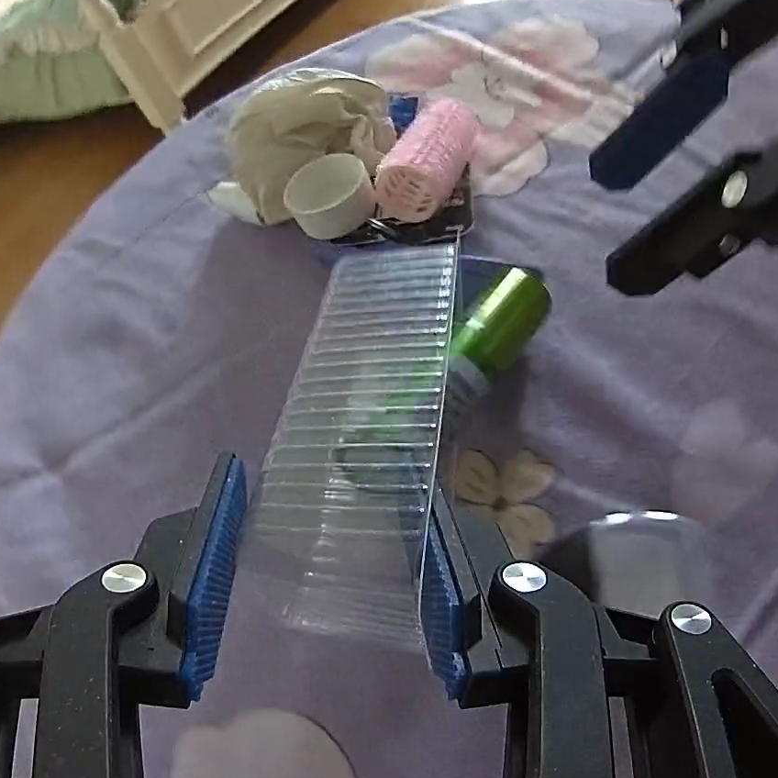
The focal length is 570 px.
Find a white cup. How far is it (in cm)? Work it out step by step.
Position in the image: (328, 198)
Edges: (292, 216), (370, 177)
Apparent span = √((370 − 292)² + (216 − 177)²) = 87 px
Real span ≈ 3.3 cm
Distance from the camera = focal length × real span / apparent span = 570 × 3.3 / 87 = 21.6 cm
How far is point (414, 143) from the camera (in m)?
0.21
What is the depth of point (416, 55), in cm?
30.2
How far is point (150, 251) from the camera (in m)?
0.28
